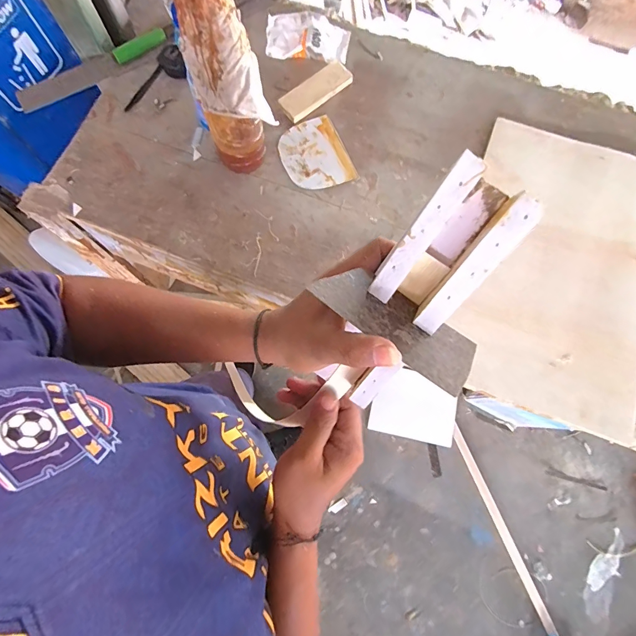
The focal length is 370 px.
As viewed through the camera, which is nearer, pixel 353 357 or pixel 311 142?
pixel 353 357

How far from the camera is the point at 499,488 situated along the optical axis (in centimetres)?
133.4

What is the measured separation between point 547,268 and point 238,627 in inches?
26.03

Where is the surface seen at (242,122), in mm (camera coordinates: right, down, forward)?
(-114, -295, 560)

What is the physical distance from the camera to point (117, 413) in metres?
0.23

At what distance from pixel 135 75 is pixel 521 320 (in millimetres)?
846

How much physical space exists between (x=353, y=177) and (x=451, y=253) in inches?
20.04

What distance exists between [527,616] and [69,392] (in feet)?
5.19

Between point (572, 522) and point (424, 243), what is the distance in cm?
154.5

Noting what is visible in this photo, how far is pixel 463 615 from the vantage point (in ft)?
4.00

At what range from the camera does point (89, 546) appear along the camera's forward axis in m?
0.17

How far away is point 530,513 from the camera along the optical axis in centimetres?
130.9

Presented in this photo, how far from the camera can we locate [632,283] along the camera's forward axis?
0.64 metres

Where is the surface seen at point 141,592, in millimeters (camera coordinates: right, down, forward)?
(-88, 137, 185)

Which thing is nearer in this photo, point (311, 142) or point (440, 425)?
point (311, 142)

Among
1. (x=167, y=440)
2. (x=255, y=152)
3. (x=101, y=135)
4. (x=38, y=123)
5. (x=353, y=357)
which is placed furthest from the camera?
(x=38, y=123)

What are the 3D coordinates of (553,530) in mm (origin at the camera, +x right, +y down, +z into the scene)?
(816, 737, 1284)

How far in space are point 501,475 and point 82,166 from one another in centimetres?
153.8

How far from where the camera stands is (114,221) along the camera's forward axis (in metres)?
0.65

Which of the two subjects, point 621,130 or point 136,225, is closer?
point 136,225

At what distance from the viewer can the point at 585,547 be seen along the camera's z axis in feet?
4.19

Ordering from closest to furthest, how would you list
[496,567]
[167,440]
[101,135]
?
[167,440]
[101,135]
[496,567]

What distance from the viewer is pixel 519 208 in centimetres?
20.2
